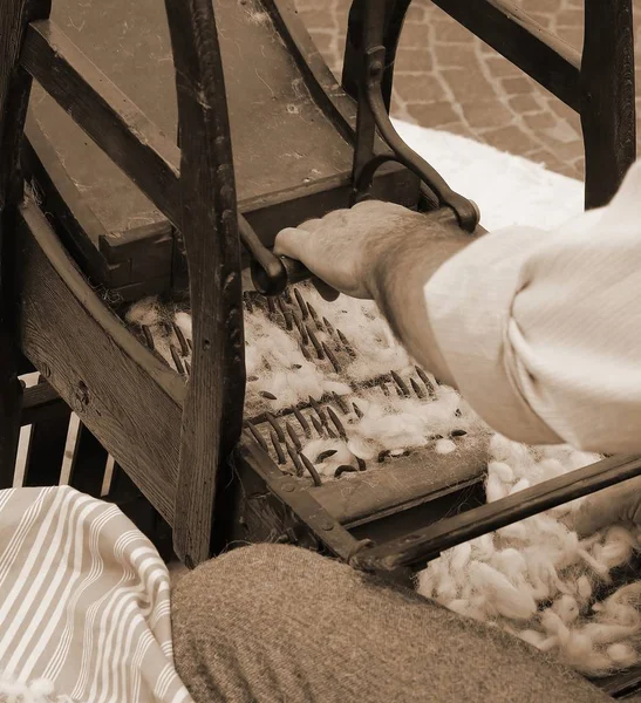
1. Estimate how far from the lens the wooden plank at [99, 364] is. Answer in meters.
Approx. 1.712m
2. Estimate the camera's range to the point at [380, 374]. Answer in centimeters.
Approx. 181.5cm
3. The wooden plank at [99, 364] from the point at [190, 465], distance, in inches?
Approx. 6.9in
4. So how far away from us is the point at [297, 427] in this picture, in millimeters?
Approx. 1734mm
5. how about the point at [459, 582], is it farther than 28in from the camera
Yes
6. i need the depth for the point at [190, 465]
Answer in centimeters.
Approx. 159.1cm
